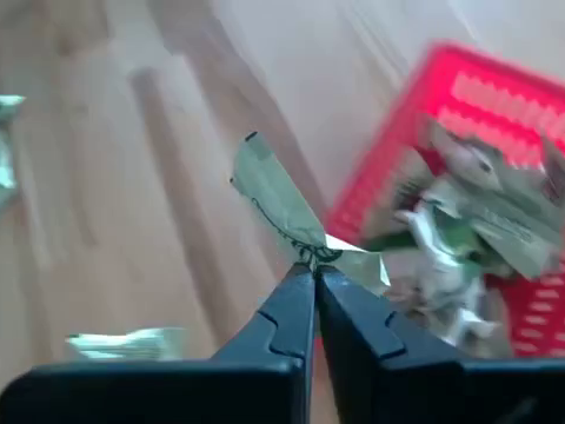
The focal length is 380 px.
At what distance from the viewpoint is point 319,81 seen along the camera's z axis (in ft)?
0.817

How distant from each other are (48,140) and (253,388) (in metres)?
0.282

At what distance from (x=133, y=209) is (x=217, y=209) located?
0.175ft

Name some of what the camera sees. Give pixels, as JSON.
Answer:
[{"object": "green sweetener packet", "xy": [288, 218]}]

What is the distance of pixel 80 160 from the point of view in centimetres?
25.2

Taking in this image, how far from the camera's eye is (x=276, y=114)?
0.245m

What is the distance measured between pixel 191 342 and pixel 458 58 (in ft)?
0.658

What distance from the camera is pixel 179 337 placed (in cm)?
20.8

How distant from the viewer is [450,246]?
170mm

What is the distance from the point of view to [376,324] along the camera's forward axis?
0.070m

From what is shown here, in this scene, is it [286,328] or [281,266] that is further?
[281,266]

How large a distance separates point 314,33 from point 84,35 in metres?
0.174

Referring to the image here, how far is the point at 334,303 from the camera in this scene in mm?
83

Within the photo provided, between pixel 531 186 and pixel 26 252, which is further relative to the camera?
pixel 26 252

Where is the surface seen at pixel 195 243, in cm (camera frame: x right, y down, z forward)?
(-5.1, 1.8, 22.4)

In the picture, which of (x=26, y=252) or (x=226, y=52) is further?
(x=226, y=52)

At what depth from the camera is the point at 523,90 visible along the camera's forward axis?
18.4 cm

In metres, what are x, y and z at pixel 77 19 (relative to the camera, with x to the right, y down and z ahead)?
(-0.159, -0.149, 0.293)
